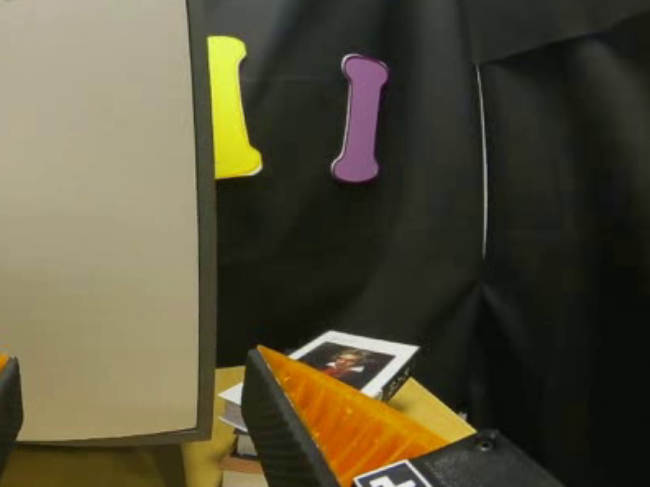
<question>Distance from the point at x=447, y=220 to the point at x=81, y=387 in centimeters?</question>
<answer>97.5 centimeters</answer>
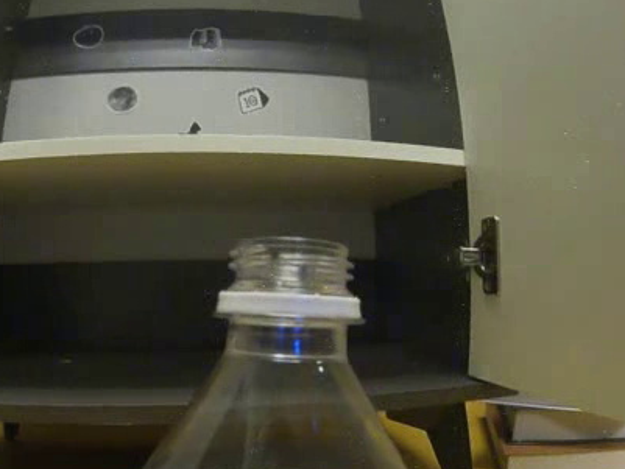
<question>Distance from the point at x=473, y=340 to the cabinet located at x=201, y=162 in centimeters?</question>
<answer>25.8 centimeters</answer>
